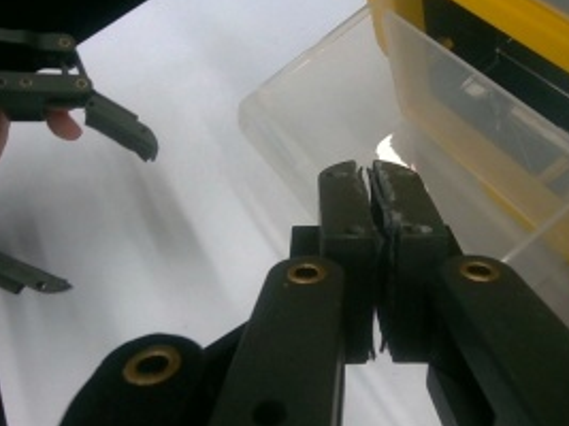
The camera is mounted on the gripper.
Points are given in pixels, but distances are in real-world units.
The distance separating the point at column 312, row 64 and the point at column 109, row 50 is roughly 29.0 cm.
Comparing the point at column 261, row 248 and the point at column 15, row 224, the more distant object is the point at column 15, row 224.
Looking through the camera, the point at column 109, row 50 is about 42.1 cm away.
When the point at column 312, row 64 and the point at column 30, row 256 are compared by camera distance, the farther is the point at column 30, row 256.
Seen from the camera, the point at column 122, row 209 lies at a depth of 33.2 cm.
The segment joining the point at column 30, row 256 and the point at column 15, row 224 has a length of 3.6 cm.
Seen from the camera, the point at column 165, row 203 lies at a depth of 32.2 cm.
